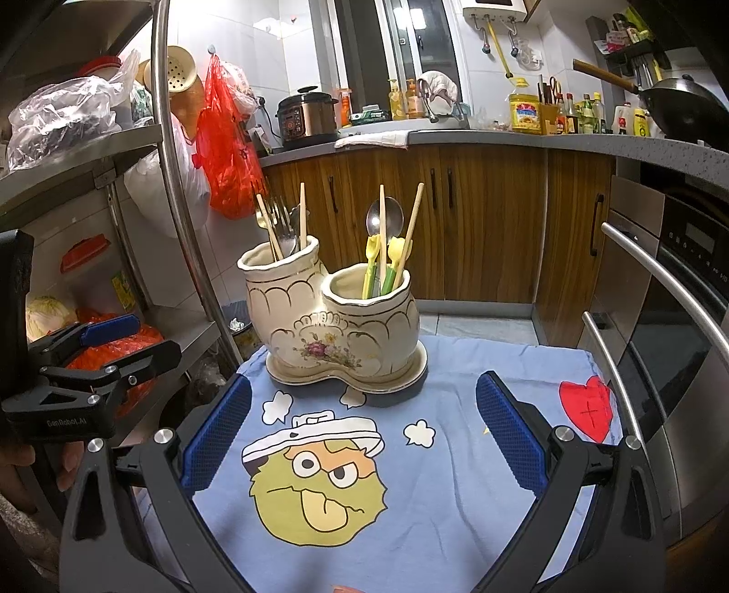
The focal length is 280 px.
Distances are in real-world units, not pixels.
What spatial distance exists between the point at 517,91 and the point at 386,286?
141.4 centimetres

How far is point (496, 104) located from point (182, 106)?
1422 millimetres

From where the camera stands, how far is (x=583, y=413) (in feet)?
0.66

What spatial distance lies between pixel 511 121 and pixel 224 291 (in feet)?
5.04

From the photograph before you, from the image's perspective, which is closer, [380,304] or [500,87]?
[380,304]

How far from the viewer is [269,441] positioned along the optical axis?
245mm

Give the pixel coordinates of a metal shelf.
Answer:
[91,151]

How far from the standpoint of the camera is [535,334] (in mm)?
1021

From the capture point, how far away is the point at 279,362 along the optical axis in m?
0.31

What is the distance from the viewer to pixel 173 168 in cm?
40.4

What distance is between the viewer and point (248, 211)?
0.95 meters

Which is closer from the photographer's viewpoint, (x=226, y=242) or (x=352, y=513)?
(x=352, y=513)

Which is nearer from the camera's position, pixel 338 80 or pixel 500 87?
pixel 500 87

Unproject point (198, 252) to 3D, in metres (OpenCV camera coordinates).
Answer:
(-0.329, -0.095, 0.497)

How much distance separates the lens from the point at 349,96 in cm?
139.2

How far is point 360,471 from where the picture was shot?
0.21 metres

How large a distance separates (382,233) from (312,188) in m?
0.93

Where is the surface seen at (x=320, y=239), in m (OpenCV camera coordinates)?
(-0.176, -0.264, 1.210)
